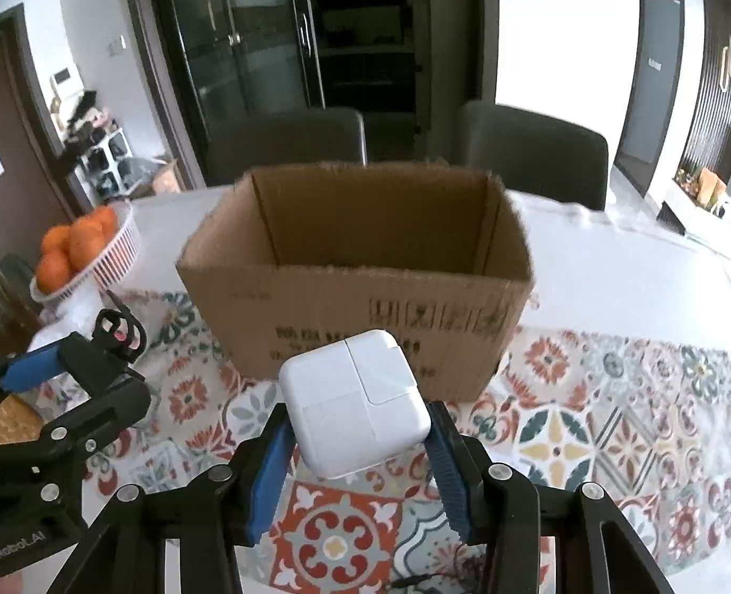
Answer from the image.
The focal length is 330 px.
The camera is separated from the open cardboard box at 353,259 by 35 centimetres.
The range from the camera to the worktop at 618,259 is 40 centimetres.
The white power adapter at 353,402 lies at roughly 10 centimetres from the camera.
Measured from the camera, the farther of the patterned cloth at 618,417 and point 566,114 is point 566,114.
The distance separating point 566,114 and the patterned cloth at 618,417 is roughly 128 centimetres.
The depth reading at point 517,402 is 27 centimetres.
